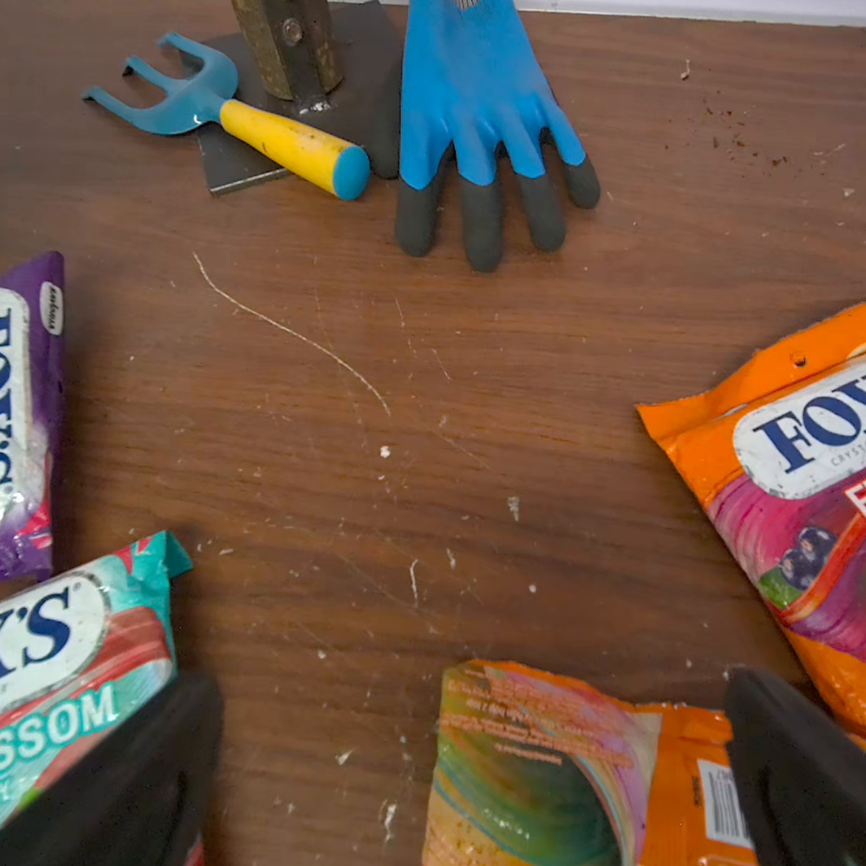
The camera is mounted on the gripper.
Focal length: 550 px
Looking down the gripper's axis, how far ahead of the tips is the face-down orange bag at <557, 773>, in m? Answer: About 0.035 m.
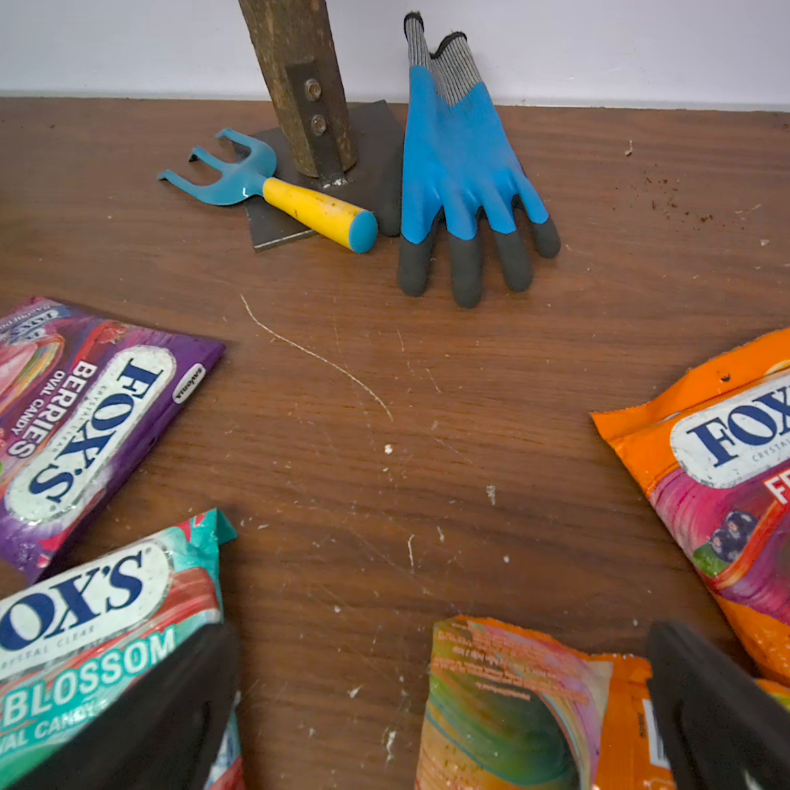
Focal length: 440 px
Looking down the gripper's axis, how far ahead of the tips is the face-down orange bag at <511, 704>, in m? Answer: About 0.035 m.
